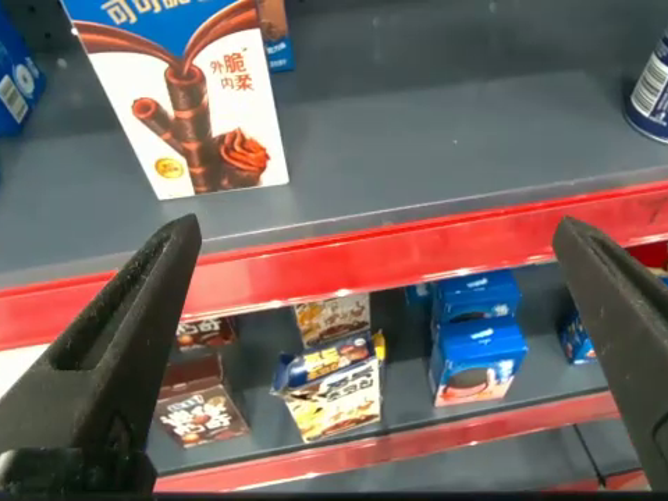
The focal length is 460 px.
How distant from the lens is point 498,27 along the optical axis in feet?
1.209

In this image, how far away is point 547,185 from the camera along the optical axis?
23.9cm

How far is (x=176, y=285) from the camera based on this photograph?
0.353ft

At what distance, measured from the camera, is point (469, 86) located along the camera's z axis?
318 millimetres

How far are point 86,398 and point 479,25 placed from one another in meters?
0.396

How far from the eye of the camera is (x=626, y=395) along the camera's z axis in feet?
0.297

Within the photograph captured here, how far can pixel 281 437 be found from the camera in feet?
1.834

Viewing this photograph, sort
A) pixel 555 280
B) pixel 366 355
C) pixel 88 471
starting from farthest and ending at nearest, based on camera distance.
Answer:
pixel 555 280 > pixel 366 355 > pixel 88 471

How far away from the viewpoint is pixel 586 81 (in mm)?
308

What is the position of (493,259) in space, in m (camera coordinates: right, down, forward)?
(0.094, 0.005, 0.266)

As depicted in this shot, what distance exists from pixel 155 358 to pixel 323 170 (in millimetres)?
196

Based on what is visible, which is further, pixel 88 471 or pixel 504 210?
pixel 504 210

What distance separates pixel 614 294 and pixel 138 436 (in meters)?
0.101

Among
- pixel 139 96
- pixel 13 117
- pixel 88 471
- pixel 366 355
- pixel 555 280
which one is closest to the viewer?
pixel 88 471

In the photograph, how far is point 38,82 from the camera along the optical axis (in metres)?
0.359

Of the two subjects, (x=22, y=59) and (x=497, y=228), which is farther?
(x=22, y=59)

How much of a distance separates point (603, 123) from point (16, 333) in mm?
362

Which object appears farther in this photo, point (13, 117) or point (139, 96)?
point (13, 117)

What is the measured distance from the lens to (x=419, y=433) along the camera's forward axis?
1.835 feet

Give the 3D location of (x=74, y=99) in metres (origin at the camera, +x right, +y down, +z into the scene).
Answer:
(-0.202, -0.118, 0.353)

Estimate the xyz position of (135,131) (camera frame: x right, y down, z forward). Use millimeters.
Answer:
(-104, -62, 237)

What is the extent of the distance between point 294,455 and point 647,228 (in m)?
0.456
